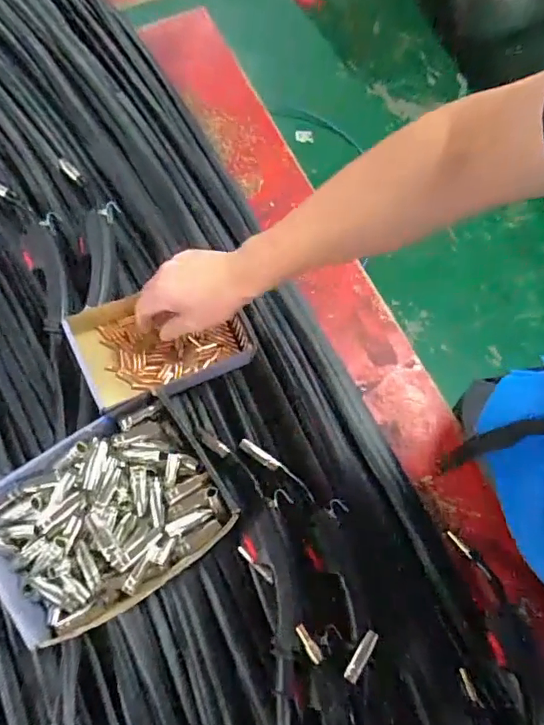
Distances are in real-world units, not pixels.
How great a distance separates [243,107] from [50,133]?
32.6 cm

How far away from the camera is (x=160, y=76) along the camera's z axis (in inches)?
34.65

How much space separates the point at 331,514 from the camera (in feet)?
2.00

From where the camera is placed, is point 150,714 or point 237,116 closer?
point 150,714

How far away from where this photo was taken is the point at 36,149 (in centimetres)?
76.7

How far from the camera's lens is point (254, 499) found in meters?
0.60

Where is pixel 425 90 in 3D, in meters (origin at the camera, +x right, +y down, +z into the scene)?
(0.526, -0.932, 1.776)

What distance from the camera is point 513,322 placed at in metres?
1.52

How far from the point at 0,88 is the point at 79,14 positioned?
0.661ft

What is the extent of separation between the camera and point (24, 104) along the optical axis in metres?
0.80

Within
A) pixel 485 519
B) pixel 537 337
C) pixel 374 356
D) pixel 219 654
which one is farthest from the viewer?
pixel 537 337

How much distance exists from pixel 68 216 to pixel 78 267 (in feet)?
0.27

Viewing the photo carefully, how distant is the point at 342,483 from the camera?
0.66 m

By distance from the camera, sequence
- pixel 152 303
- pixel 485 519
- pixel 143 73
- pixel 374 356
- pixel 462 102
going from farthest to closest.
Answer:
pixel 143 73 > pixel 374 356 > pixel 485 519 > pixel 152 303 > pixel 462 102

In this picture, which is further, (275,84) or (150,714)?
(275,84)

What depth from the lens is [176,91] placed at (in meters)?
0.89

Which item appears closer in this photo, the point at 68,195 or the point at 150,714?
the point at 150,714

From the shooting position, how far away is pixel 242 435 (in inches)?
25.30

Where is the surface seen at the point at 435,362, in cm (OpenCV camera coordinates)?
(49.8, 0.1, 158.1)

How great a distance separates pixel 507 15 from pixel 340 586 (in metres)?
2.42

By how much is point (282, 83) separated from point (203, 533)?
5.172ft

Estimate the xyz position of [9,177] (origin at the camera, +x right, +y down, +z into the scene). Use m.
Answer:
(-0.371, -0.262, 0.733)

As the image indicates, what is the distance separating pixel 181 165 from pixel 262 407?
40.3 cm
